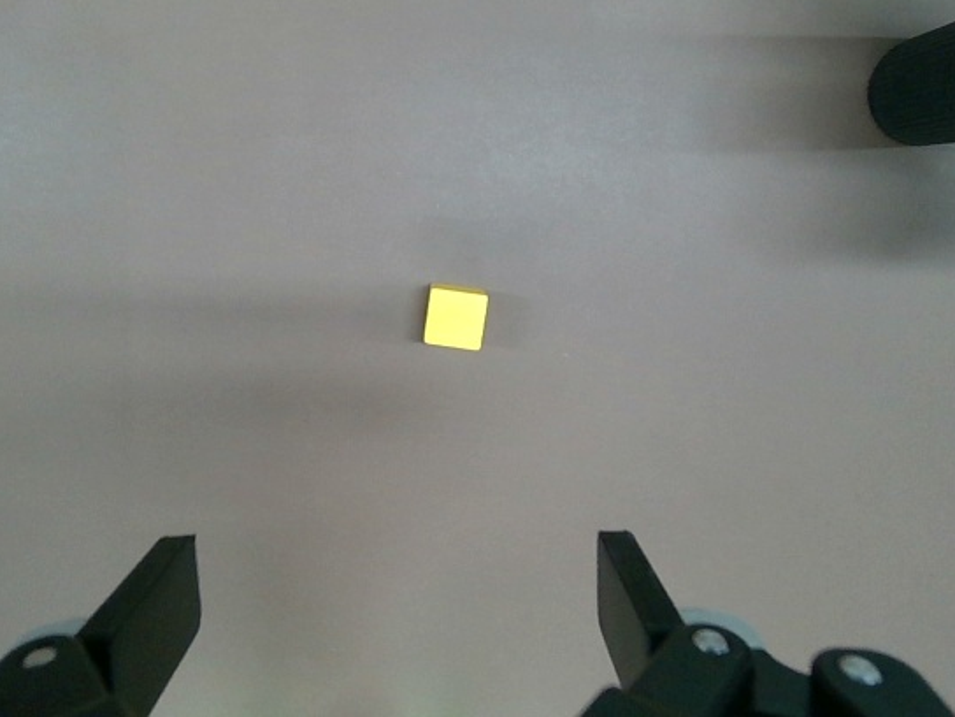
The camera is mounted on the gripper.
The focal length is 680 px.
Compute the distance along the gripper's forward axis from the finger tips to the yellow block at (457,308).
42.8 cm
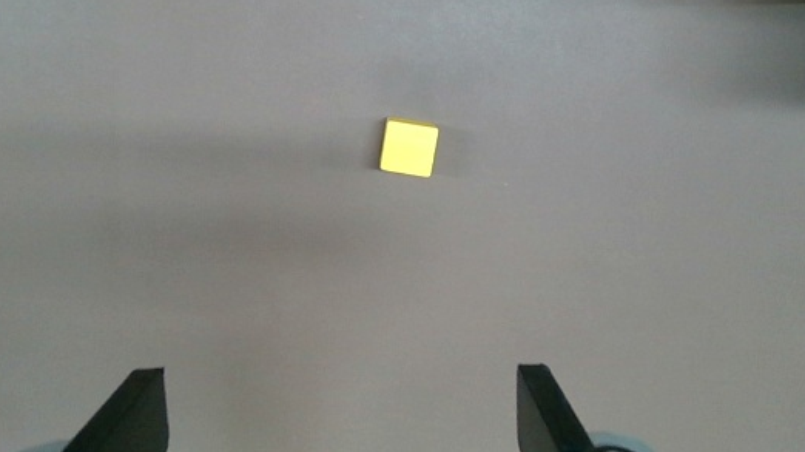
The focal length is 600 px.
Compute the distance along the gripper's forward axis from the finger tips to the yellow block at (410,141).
42.1 cm
